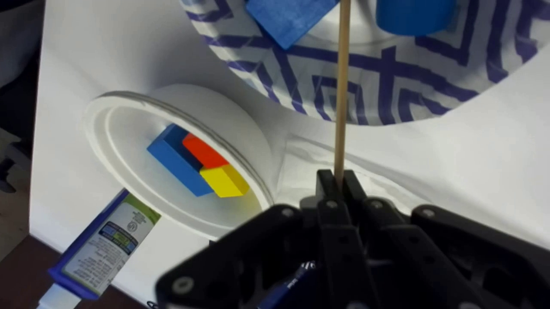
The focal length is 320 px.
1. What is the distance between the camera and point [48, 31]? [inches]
It's about 10.4 inches away.
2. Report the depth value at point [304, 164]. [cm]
Depth: 24.2 centimeters.
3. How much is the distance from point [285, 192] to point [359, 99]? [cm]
It comes to 12.9 centimeters.
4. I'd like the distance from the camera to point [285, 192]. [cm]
Looks like 26.7 centimeters.
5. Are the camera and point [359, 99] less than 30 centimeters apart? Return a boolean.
True
